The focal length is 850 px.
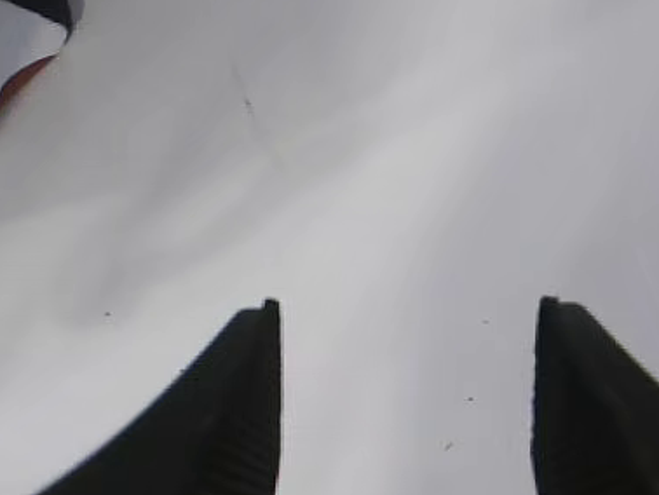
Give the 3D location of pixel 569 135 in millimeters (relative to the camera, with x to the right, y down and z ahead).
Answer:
(83, -39, 289)

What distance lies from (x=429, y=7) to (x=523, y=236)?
86 mm

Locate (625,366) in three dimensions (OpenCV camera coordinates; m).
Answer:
(0.034, 0.014, 0.096)

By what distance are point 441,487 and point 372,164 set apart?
0.118 meters

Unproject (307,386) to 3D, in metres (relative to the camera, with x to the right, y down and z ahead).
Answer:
(-0.007, 0.049, 0.309)

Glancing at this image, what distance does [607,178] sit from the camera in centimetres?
29.1

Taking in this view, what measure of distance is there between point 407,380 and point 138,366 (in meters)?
0.094

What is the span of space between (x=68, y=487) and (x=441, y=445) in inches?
9.57

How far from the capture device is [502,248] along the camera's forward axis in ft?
0.974

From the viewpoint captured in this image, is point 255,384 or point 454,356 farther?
point 454,356

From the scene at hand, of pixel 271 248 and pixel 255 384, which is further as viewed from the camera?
pixel 271 248

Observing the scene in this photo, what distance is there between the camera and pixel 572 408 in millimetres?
97

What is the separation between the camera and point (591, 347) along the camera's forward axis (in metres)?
0.100

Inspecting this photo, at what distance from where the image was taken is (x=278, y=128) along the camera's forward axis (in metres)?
0.294

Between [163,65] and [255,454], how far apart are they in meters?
0.212

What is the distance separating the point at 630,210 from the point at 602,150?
2.3cm

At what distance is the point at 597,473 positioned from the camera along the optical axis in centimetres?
8.9

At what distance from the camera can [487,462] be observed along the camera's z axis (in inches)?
12.19

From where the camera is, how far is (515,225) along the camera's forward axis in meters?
0.295

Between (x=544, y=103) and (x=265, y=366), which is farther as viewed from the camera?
(x=544, y=103)

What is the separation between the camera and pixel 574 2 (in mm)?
282
